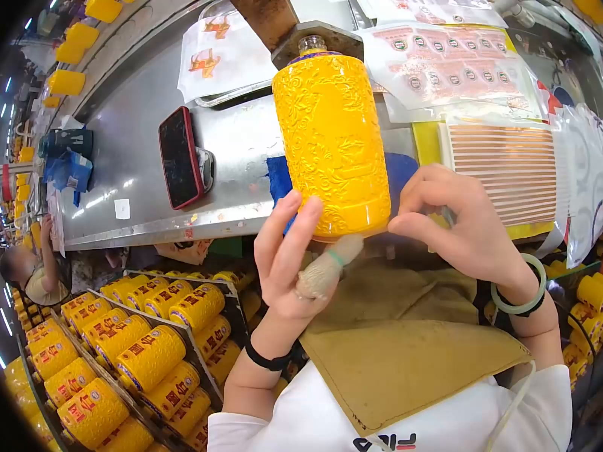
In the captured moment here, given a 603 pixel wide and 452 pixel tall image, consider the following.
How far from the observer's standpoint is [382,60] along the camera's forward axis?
0.764ft

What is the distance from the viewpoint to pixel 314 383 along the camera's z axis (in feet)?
0.656

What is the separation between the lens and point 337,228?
0.184 meters

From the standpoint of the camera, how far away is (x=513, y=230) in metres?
0.228

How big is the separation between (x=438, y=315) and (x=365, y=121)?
32.5 centimetres

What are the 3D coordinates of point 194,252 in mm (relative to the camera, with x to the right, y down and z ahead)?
(-342, 86, 678)

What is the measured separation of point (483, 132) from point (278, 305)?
319 millimetres

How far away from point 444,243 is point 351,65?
0.161m

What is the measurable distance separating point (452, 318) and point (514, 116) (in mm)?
336

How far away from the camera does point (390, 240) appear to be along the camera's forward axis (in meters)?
0.278

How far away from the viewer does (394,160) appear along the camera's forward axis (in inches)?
9.54

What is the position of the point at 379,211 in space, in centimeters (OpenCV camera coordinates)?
(6.4, -1.2, 18.4)

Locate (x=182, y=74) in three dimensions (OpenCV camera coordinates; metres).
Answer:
(-0.223, -0.271, 0.314)

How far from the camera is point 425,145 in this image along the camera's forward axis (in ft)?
0.827

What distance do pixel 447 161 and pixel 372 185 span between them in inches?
5.45

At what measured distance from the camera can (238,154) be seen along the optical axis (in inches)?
12.80

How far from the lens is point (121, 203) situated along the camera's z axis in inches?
16.35
